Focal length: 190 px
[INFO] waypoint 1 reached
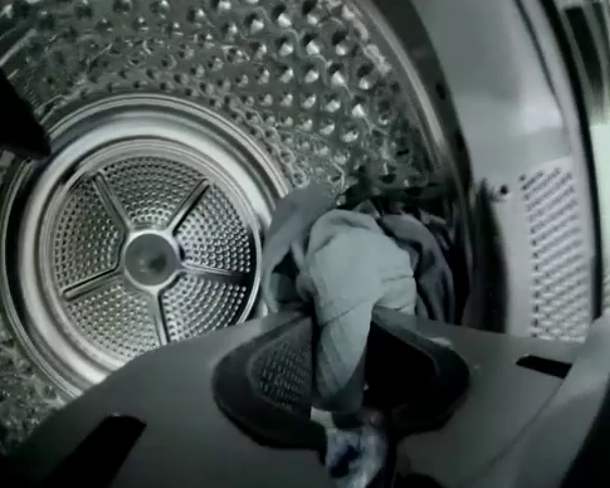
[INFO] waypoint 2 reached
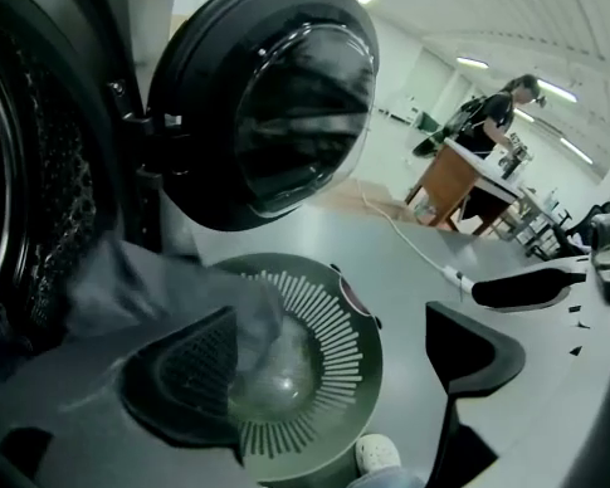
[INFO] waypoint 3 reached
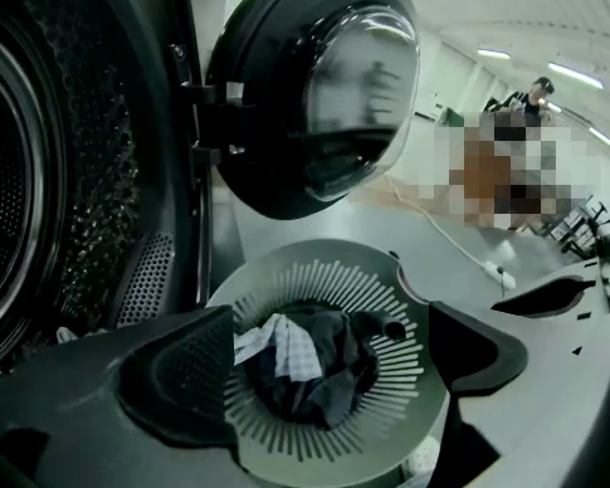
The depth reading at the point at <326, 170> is 25.7 centimetres.
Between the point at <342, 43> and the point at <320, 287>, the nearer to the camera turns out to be the point at <342, 43>.
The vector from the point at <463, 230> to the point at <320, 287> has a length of 89.5 centimetres.
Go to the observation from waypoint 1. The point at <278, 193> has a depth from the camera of 37.9 centimetres.
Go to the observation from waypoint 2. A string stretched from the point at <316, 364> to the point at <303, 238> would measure 42.4 centimetres.
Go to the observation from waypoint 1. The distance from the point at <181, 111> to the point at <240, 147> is 12.9 centimetres.
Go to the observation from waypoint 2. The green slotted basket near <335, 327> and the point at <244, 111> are 42.3 centimetres apart.
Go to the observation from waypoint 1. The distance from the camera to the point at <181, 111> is 26.4 centimetres.
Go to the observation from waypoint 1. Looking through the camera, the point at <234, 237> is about 37.1 centimetres away.
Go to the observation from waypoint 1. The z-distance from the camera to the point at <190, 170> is 32.4 centimetres.
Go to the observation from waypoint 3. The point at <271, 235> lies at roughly 63.1 centimetres from the camera.
